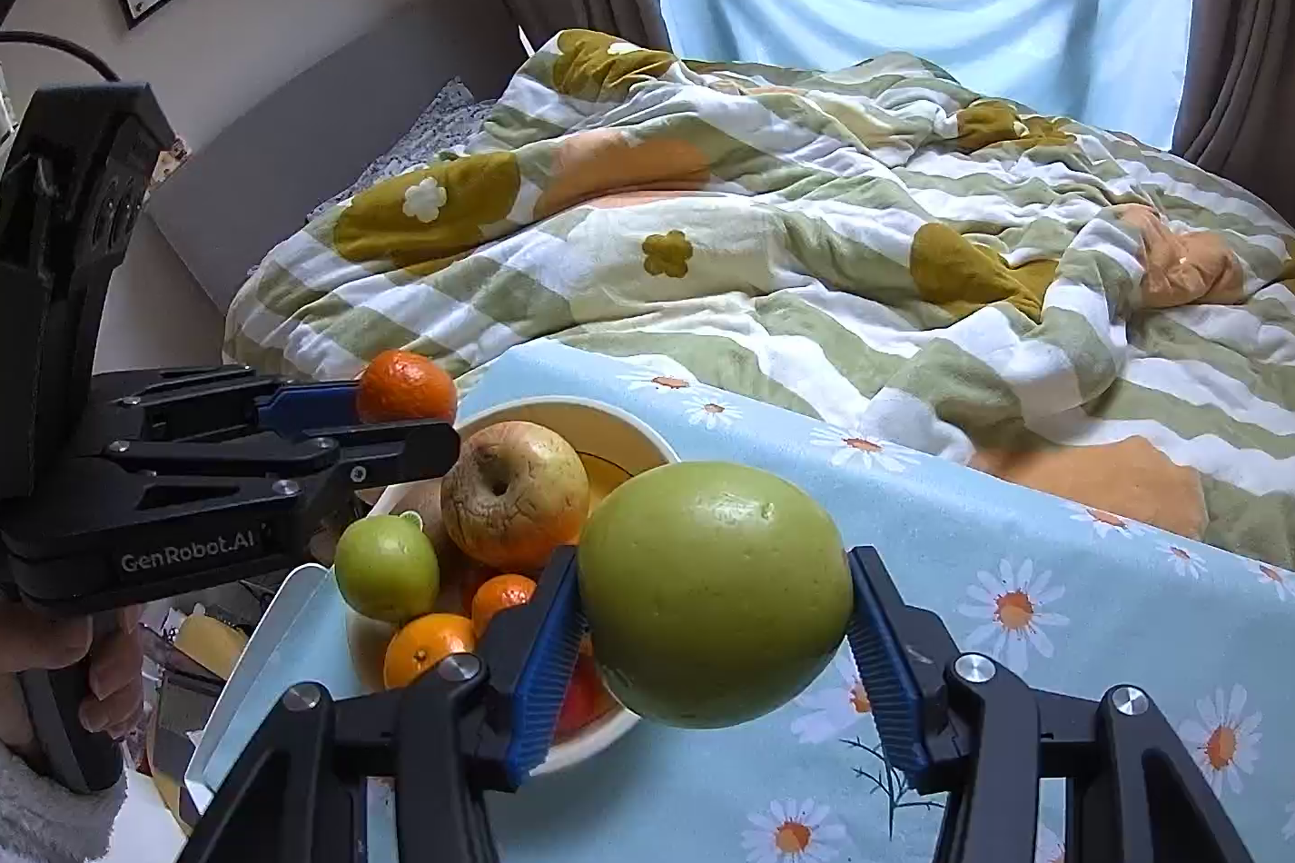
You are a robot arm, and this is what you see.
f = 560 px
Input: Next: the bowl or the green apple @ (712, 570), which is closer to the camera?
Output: The green apple, by the look of it.
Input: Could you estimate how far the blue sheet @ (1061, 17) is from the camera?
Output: It's about 80.6 cm away.
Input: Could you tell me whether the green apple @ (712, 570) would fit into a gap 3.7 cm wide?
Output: No
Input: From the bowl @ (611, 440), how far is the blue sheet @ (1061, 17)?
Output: About 132.7 cm.
